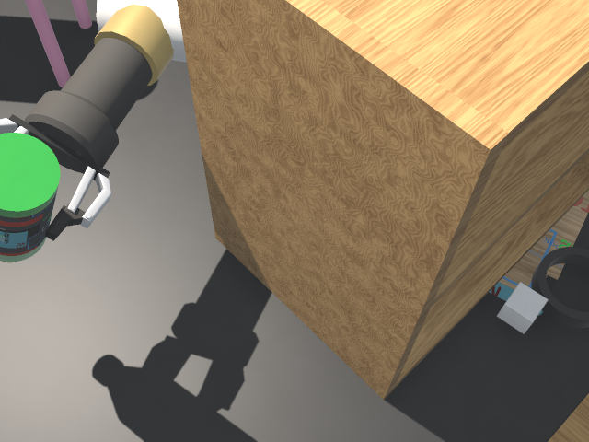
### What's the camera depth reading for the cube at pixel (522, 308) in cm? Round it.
Approximately 78 centimetres.

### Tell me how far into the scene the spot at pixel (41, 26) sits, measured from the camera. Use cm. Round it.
89 centimetres, roughly.

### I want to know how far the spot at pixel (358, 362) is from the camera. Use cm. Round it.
About 75 centimetres.

